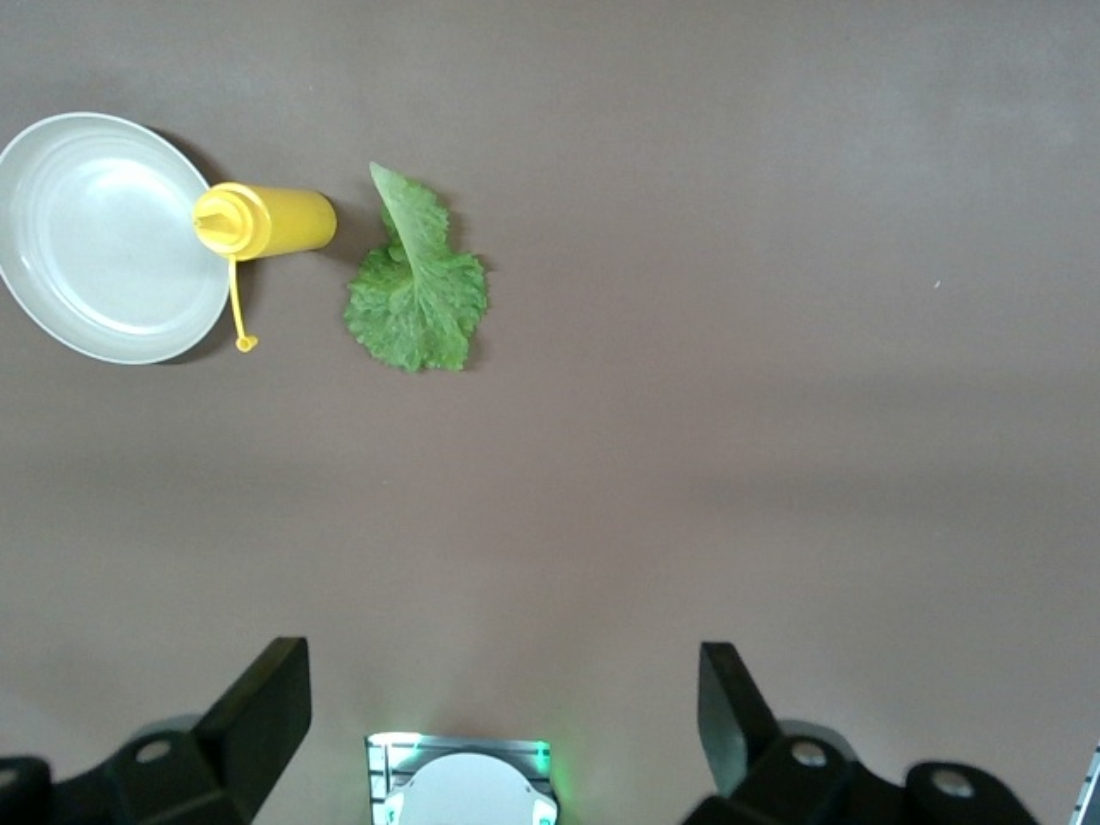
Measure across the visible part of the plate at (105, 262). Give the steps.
Real size ≈ 19.8 cm
Edges: (114, 117), (114, 361)
Size in the image = 361 - 117 = 244 px
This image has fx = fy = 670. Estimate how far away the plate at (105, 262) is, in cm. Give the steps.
Depth = focal length · real size / size in the image = 670 · 19.8 / 244 = 54.4 cm
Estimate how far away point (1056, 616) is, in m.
0.643
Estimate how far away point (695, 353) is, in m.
0.576
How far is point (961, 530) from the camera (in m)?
0.619
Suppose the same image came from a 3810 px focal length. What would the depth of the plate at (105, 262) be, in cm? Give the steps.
Depth = focal length · real size / size in the image = 3810 · 19.8 / 244 = 309.2 cm
